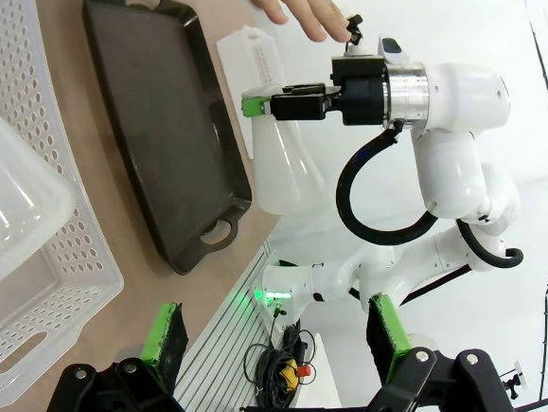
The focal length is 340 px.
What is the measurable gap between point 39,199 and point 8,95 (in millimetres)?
121

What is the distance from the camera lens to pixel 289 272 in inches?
40.30

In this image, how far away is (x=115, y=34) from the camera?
1.249 ft

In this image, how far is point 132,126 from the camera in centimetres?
39.9

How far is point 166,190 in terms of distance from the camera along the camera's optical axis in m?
0.448

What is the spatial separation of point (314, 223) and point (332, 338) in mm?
679

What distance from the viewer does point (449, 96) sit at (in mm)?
370

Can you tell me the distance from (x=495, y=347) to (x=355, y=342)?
926 mm

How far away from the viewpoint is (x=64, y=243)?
252 millimetres

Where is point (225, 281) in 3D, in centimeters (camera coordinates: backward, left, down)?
(-55.9, 8.0, 12.6)

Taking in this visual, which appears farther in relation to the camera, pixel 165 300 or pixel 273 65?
pixel 273 65

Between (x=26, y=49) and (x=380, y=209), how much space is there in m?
1.731

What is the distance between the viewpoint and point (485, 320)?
5.475 feet

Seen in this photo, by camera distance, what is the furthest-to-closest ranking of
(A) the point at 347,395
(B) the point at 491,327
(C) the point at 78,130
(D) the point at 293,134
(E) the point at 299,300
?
(A) the point at 347,395
(B) the point at 491,327
(E) the point at 299,300
(D) the point at 293,134
(C) the point at 78,130

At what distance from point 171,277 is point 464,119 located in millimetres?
433

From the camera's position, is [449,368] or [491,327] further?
[491,327]

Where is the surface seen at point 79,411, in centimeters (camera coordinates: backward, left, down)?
(-7.1, 5.3, 5.6)

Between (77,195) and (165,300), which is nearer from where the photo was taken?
(77,195)

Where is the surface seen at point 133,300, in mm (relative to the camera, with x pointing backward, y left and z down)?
(-359, 159, 108)

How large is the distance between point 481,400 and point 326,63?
1633mm

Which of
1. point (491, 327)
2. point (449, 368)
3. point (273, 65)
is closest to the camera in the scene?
point (449, 368)

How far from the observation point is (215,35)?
68.1 centimetres

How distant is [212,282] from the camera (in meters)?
0.522
